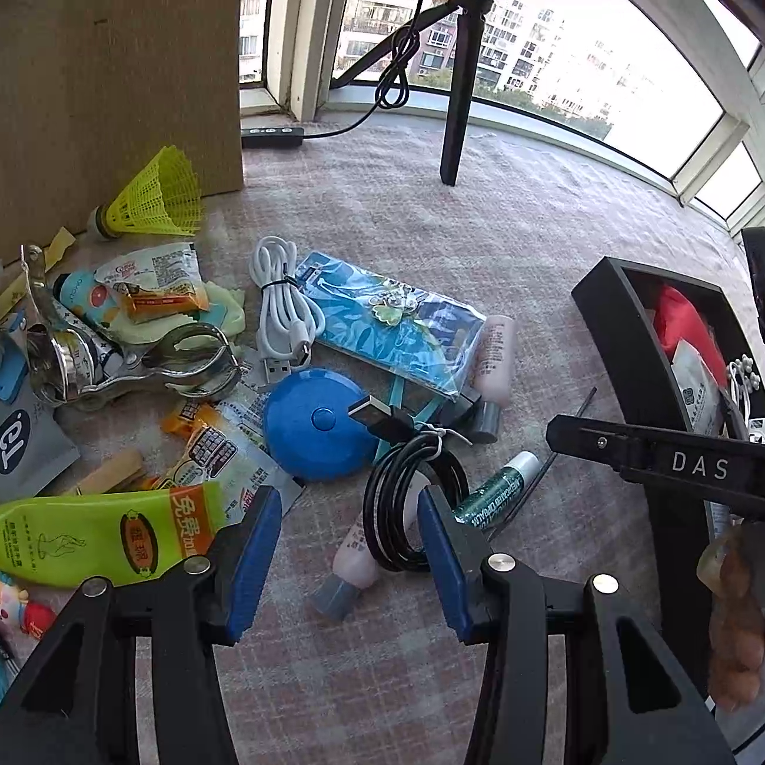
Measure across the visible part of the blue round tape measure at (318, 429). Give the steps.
True size ≈ 4.8 cm
Edge pixels: (304, 370), (331, 479)
Size in pixels = √((331 − 304)² + (479 − 370)²) = 112 px
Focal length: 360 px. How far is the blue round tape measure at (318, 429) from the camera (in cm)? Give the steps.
Distance = focal length × true size ÷ size in pixels = 360 × 4.8 ÷ 112 = 15.4 cm
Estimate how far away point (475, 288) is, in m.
0.213
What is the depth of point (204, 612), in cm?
6.3
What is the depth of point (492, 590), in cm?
6.9
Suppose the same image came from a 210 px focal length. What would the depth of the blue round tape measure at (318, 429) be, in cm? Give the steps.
Distance = focal length × true size ÷ size in pixels = 210 × 4.8 ÷ 112 = 9.0 cm
